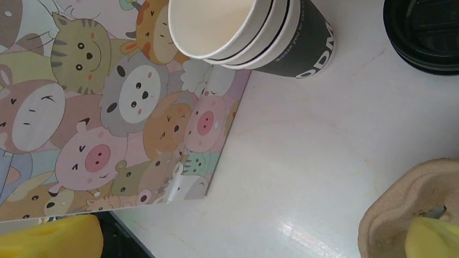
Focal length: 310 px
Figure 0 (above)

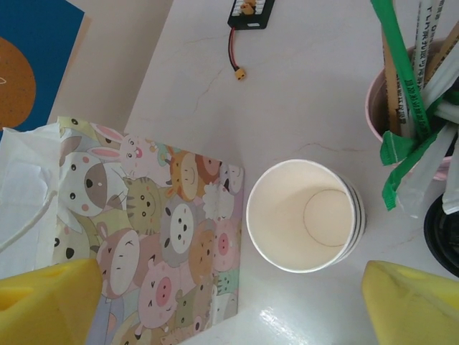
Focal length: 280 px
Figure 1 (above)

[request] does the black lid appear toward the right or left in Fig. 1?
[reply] right
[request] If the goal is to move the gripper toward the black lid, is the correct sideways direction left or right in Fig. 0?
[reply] right
